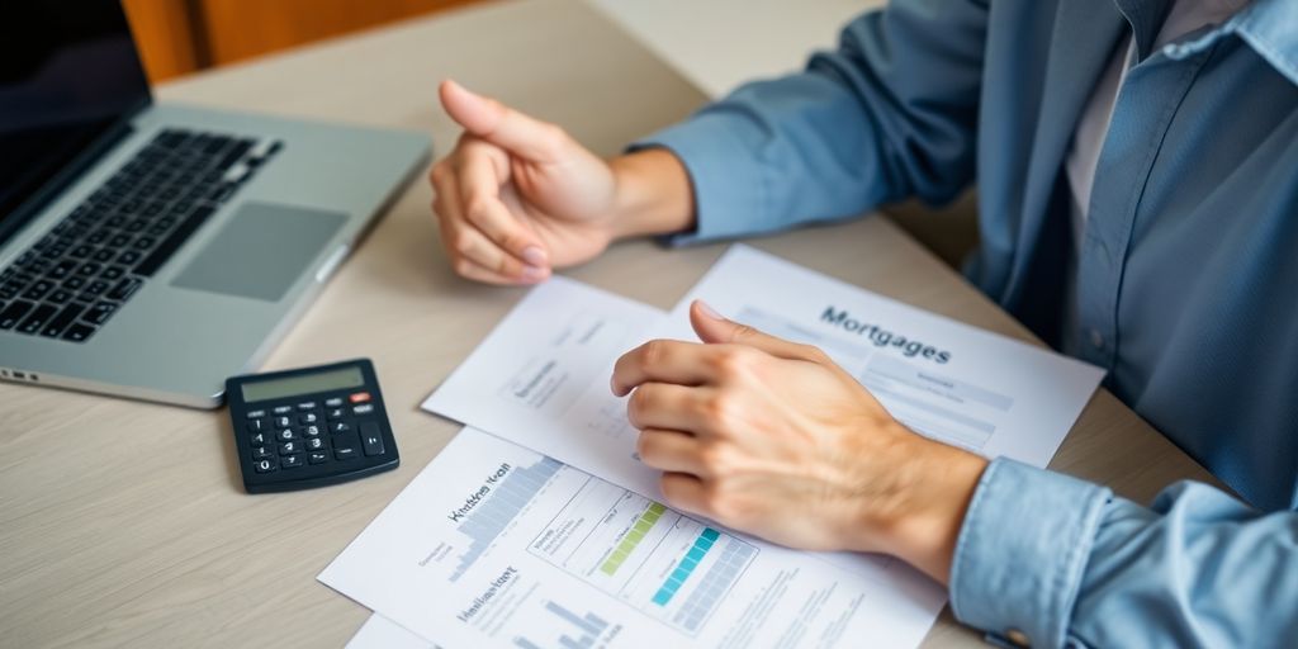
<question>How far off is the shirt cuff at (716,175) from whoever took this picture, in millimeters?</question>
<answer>1168 mm or so.</answer>
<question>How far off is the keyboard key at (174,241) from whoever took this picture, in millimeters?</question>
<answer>1130 mm or so.</answer>
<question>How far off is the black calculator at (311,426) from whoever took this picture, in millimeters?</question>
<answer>1008 mm or so.</answer>
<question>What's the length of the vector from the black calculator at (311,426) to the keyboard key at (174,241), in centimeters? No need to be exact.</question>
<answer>Estimated: 20 cm.</answer>
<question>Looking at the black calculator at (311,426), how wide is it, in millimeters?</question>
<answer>About 87 mm.</answer>
